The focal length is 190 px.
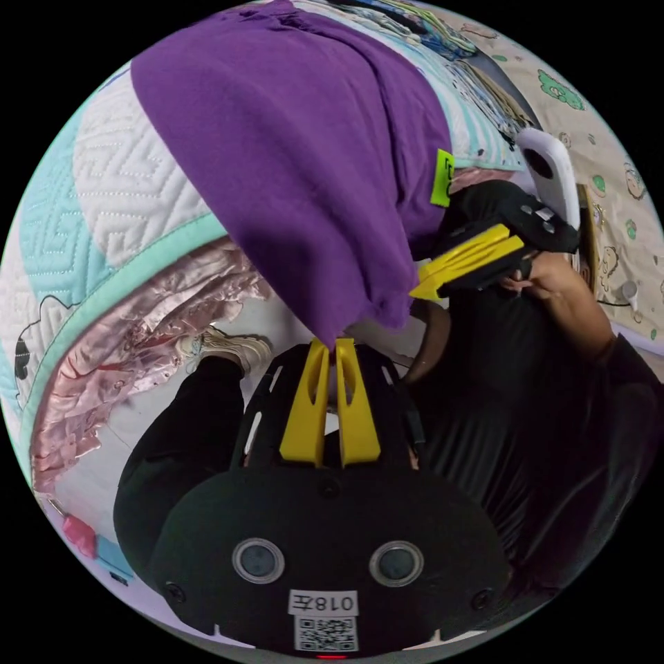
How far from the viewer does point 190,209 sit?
0.112 m

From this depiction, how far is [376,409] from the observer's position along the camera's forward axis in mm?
77

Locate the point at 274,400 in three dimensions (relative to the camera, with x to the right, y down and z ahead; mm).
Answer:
(-26, 27, 80)

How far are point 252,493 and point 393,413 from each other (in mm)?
59

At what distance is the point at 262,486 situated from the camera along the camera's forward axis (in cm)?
4.5

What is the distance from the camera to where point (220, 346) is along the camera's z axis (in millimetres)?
588

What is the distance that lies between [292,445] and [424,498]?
0.156 feet

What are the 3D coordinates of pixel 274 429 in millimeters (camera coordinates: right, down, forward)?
(-23, 35, 69)

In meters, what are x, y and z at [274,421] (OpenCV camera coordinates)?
(-0.023, 0.033, 0.071)

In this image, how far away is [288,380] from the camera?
89 millimetres

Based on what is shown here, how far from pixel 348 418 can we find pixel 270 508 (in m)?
0.044

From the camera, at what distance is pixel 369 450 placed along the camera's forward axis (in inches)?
2.46

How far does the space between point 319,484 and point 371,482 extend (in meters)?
0.015

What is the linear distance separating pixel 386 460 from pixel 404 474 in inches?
0.42

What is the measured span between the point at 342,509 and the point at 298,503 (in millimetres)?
12

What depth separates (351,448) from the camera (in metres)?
0.063

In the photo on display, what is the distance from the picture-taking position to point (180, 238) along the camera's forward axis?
12.2 centimetres

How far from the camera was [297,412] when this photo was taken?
76 millimetres
